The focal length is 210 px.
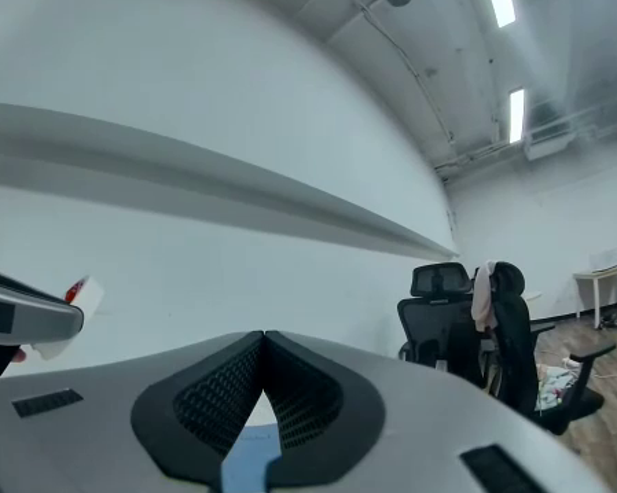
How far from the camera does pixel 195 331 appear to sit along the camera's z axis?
0.520 m

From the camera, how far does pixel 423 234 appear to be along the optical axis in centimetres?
181.6

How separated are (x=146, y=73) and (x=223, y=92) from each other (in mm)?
243

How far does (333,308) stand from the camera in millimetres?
969

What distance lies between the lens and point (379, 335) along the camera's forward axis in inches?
49.95

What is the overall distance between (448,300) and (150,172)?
1.449 meters

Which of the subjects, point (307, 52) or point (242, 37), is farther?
point (307, 52)

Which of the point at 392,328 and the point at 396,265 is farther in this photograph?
the point at 396,265

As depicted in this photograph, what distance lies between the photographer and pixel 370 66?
63.74 inches

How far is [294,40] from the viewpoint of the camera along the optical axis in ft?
3.069

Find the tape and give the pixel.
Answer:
(81, 291)

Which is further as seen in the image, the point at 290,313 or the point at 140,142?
the point at 290,313

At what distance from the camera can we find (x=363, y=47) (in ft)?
4.612

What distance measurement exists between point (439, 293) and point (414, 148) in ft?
6.962

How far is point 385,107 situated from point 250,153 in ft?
6.833

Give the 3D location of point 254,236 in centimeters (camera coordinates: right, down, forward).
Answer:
(-18.7, -3.2, 71.3)

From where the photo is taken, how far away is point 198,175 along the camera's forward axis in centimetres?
57.3

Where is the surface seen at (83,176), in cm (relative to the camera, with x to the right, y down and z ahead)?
(-57.8, -17.4, 32.8)
